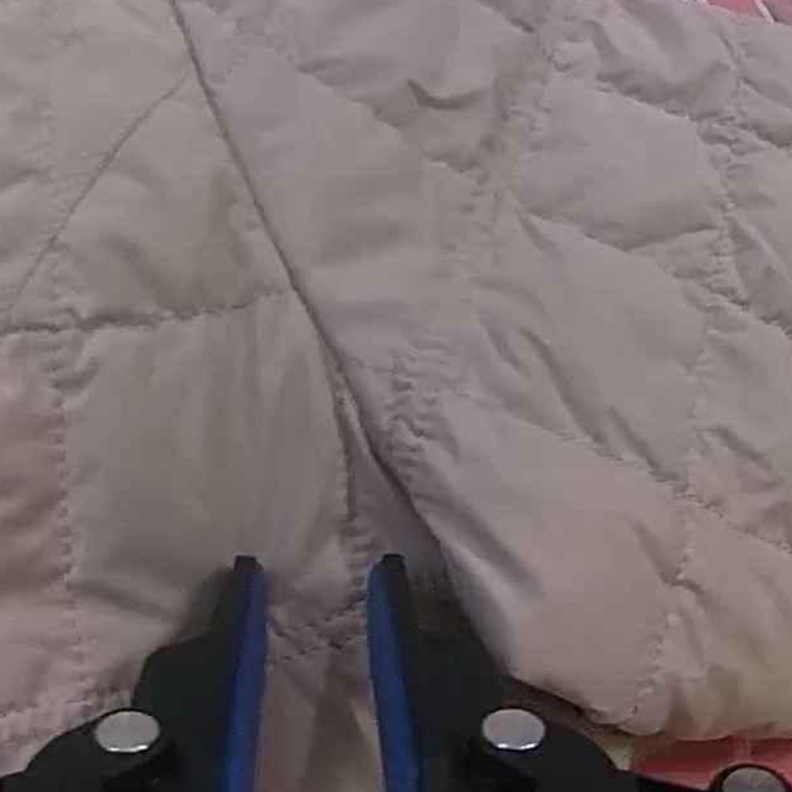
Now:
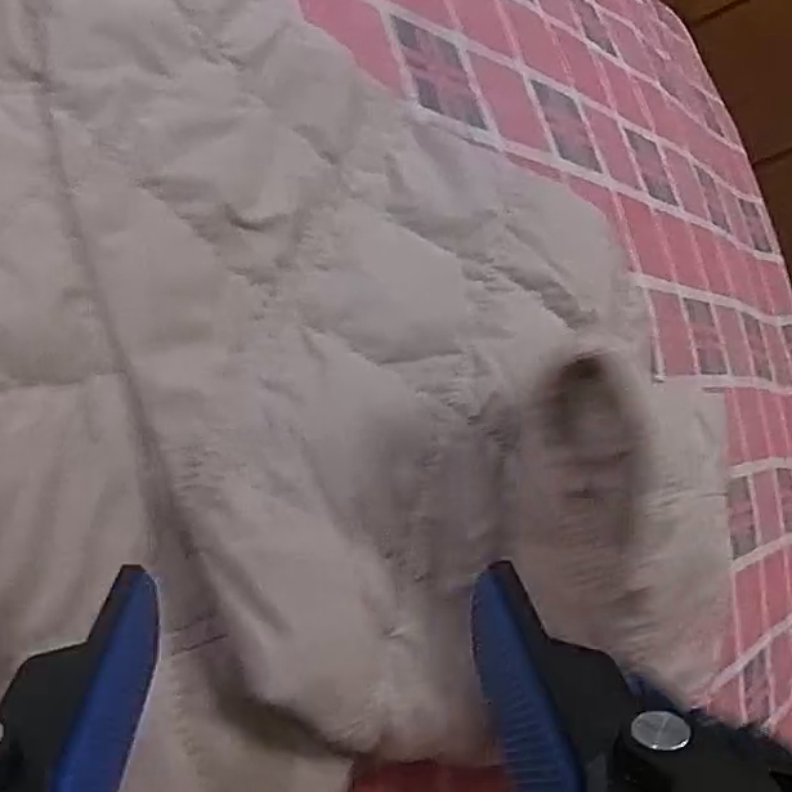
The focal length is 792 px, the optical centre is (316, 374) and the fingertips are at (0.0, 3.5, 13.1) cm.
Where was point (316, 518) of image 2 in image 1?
[563, 440]
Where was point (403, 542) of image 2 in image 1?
[681, 461]
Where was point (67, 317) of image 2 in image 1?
[223, 230]
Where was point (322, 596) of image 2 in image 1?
[579, 538]
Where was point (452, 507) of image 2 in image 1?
[735, 412]
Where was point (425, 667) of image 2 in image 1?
[724, 618]
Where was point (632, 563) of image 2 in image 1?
out of view
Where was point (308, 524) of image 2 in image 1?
[554, 449]
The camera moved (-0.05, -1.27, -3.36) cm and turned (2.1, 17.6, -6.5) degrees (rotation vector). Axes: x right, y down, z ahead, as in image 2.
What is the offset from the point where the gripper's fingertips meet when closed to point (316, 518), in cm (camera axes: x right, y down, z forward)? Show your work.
In image 1: (563, 440)
Lens distortion: small
Without the rotation = (563, 440) rotated by (-2.1, -17.6, 6.5) degrees = (303, 479)
Disparity in y = 479 - 518 = -39 px
Pixels from centre = 479 - 374 = 105 px
Depth = (focal length · move down - pixels from centre · move ahead) / disparity = (792 · (-1.27) - 105 · (-3.36)) / (-39) = (-1005.84 - (-352.8)) / (-39) = -653.04 / (-39) = 16.7 cm
Right of the camera = (x - centre x) · depth / focal length = (316 - 316) · 16.7 / 792 = 0.0 cm
Down from the camera = (y - centre y) · depth / focal length = (518 - 374) · 16.7 / 792 = 3.0 cm
Offset = (right, down, depth) - fingertips = (0.0, 3.0, 16.7) - (0.0, 3.5, 13.1) = (0.0, -0.5, 3.6) cm
Is that point where the fingertips would close? no
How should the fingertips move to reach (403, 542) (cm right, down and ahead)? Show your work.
In image 1: (681, 461)
Lens distortion: too large to triangulate
Estimated depth ≈ 19.0 cm
Right of the camera = (x - centre x) · depth / focal length = (403 - 316) · 19.0 / 792 = 2.1 cm
Down from the camera = (y - centre y) · depth / focal length = (542 - 374) · 19.0 / 792 = 4.0 cm
Offset = (right, down, depth) - fingertips = (2.1, 4.0, 19.0) - (0.0, 3.5, 13.1) = (2.1, 0.5, 5.9) cm
Is that point where the fingertips would close? no
